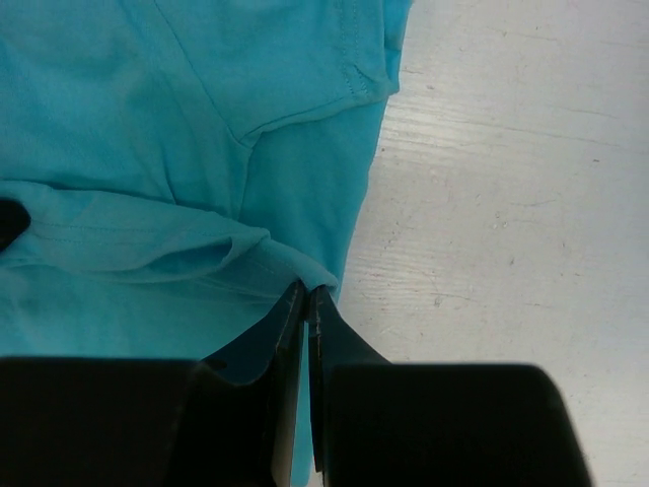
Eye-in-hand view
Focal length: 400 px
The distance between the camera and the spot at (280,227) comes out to twenty centimetres.
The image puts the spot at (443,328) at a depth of twenty-three centimetres.
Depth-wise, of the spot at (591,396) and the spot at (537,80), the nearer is the spot at (537,80).
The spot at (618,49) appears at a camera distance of twenty centimetres.
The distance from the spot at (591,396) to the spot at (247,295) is twenty-three centimetres.
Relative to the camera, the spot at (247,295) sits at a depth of nineteen centimetres.
